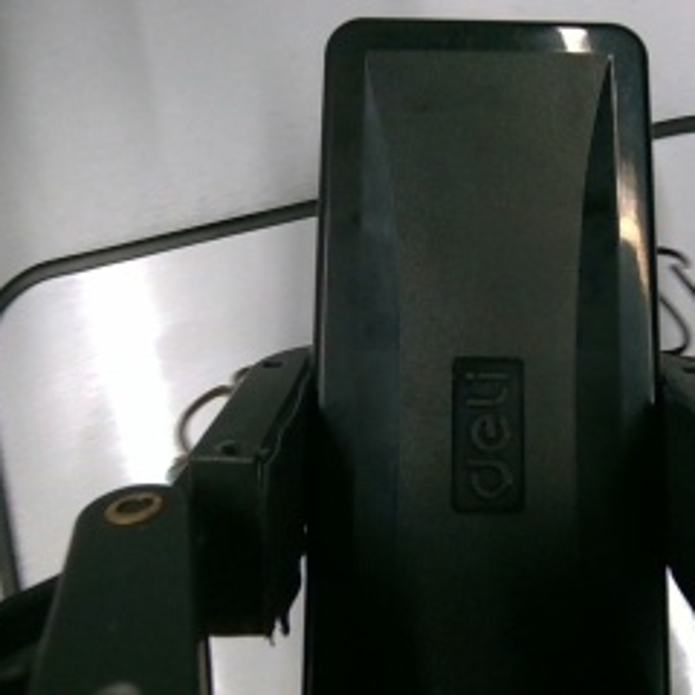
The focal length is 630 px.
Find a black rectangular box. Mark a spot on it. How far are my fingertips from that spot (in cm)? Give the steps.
Where the fingertips would meet: pixel (459, 383), depth ≈ 11.2 cm
Black rectangular box: pixel (487, 360), depth ≈ 7.9 cm
Forward = object depth − fingertip depth = 7.9 − 11.2 = -3.3 cm
Right of the fingertips ≈ 0.1 cm
Down from the fingertips ≈ -0.5 cm
Straight-line distance = √(forward² + right² + down²) = √((-3.3)² + 0.1² + (-0.5)²) = 3.3 cm
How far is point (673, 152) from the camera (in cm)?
12.8
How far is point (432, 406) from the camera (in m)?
0.079
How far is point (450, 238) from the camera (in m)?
0.080
